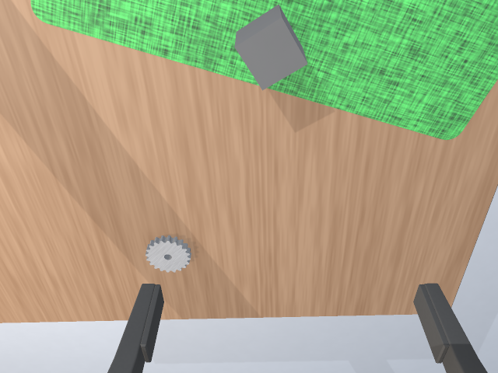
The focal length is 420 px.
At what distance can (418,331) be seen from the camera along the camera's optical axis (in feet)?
6.711

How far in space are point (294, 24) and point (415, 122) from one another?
0.492ft

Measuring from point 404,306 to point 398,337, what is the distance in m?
1.719

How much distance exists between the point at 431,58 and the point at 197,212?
0.275m

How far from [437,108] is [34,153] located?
39.1 centimetres

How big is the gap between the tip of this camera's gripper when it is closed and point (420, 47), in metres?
0.292

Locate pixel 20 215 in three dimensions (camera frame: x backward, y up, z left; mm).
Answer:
(-465, -32, 255)

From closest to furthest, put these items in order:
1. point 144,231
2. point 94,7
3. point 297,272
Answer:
point 94,7, point 144,231, point 297,272

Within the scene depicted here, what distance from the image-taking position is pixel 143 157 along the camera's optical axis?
42.0cm

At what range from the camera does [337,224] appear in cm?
47.1

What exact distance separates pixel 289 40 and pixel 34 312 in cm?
49.5

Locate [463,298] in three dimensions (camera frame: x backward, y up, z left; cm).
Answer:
(-189.7, -50.7, -97.3)

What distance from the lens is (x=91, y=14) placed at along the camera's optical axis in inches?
13.36

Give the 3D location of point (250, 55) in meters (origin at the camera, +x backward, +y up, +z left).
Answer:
(-0.317, 0.100, -0.001)

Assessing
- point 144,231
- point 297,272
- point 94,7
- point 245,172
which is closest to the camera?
point 94,7

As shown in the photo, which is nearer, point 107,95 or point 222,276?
point 107,95

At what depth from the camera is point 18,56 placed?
0.360 metres

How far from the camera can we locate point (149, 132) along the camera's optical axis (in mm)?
403

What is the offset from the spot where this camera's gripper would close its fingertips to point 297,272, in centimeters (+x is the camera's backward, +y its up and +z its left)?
(-37.5, -7.0, -4.7)

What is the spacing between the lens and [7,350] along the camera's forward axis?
216.4 cm

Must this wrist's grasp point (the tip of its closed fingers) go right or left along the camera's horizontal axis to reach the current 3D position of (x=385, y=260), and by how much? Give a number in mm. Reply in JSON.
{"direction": "right", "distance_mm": 151}

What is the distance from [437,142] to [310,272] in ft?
0.703

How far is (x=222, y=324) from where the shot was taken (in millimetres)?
2022

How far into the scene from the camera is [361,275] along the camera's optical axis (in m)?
0.520

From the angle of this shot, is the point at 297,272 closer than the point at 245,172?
No

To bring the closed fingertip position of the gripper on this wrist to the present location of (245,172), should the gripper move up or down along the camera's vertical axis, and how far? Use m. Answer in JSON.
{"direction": "up", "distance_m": 0.050}

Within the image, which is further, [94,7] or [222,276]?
[222,276]
